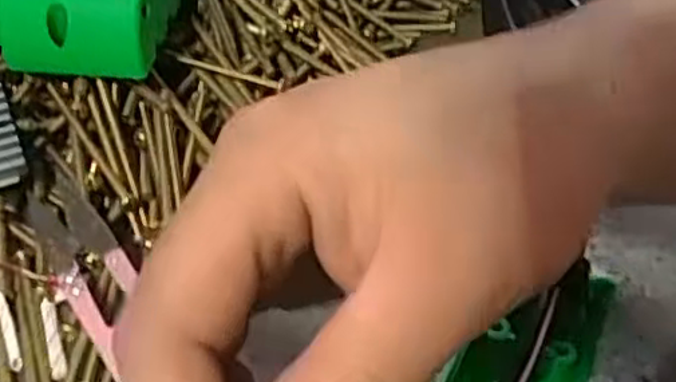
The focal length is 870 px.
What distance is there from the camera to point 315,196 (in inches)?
5.95

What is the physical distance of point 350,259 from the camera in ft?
0.51

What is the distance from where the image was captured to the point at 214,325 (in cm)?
14.2

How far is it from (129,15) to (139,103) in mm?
37

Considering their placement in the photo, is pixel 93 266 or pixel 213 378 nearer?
pixel 213 378

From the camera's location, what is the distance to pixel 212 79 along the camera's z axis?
1.016 ft

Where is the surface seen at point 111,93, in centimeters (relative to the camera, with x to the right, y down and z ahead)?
(-7.7, -3.3, 29.2)

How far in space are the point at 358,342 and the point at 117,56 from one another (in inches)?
6.56

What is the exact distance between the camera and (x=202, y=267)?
14.2cm

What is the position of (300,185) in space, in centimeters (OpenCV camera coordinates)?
(-0.6, -0.1, 15.1)

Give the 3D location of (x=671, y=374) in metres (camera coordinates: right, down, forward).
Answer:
(0.097, 0.053, 0.260)

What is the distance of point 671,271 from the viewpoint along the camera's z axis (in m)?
0.28

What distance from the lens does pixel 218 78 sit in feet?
1.02

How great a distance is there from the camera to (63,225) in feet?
0.89

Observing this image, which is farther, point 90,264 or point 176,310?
point 90,264

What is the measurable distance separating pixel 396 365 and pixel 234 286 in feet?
0.10

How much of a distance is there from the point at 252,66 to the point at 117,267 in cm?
9.1

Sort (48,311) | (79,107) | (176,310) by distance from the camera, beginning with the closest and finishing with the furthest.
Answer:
1. (176,310)
2. (48,311)
3. (79,107)

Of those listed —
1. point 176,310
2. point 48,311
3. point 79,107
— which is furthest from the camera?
point 79,107

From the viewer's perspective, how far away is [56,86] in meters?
0.30

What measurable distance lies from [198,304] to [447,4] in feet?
0.90

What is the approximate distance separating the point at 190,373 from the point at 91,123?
175mm
